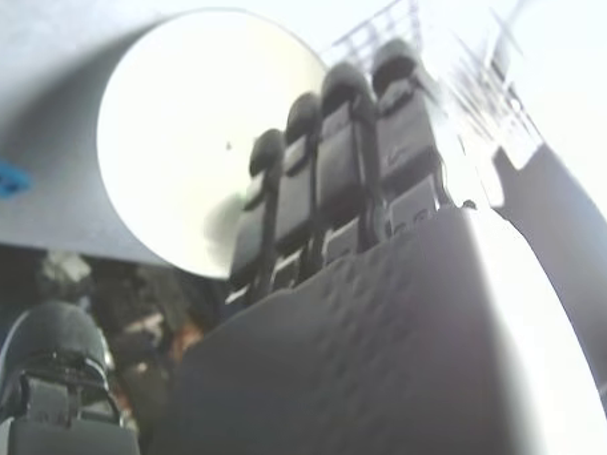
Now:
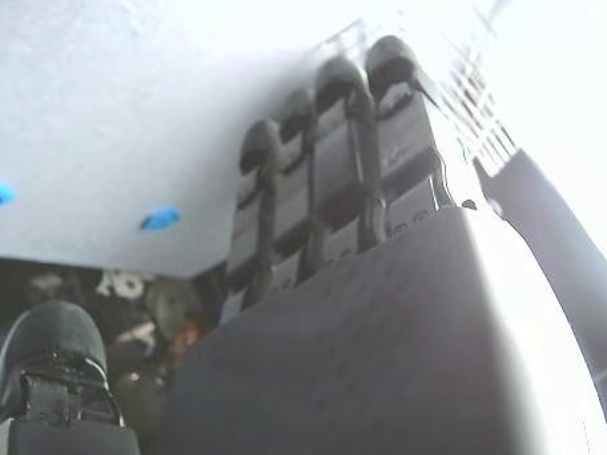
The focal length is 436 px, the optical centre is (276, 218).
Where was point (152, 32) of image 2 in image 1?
[176, 14]
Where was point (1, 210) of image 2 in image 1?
[18, 198]
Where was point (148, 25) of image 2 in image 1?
[172, 6]
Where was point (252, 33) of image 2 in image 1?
[277, 17]
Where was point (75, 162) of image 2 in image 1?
[92, 150]
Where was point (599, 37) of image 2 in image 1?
out of view
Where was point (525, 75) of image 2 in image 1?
[553, 65]
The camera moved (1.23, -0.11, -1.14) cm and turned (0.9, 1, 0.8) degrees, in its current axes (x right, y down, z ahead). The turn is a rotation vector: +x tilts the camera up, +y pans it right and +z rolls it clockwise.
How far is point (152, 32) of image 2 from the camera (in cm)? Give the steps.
In image 1: (176, 14)
Lens distortion: small
Without the rotation = (176, 14) rotated by (-0.9, -1, -0.8) degrees = (166, 23)
Shift in x = 166 - 152 = 14 px
Pixels from centre = 166 - 276 = -110 px
Depth = (focal length × move right - pixels from centre × move ahead) / shift = (436 × 1.23 - (-110) × (-1.14)) / 14 = (536.28 - 125.4) / 14 = 410.88 / 14 = 29.3 cm
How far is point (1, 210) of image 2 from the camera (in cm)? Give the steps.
In image 1: (18, 198)
Lens distortion: small
Without the rotation = (18, 198) rotated by (-0.9, -1, -0.8) degrees = (8, 208)
Shift in x = 8 - 1 = 7 px, too small to triangulate
Estimated depth ≈ 39.4 cm
